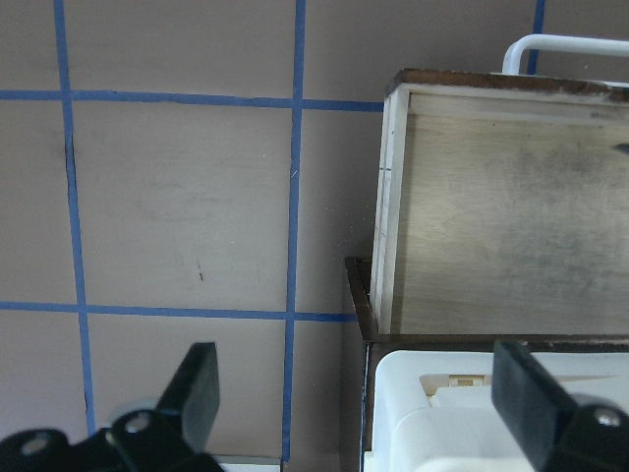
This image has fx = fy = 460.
Query: Does the gap between the lens and the spot at pixel <79, 149> exceed 0.3 meters? (yes/no)
Result: Yes
Query: Does the gap between the lens and the spot at pixel <429, 430> exceed 0.5 meters? (yes/no)
Result: No
Query: Does the gap between the lens and the spot at pixel <362, 130> exceed 1 meter? (yes/no)
Result: No
Query: Does the gap between the lens and the spot at pixel <151, 230> exceed 0.3 meters? (yes/no)
Result: Yes
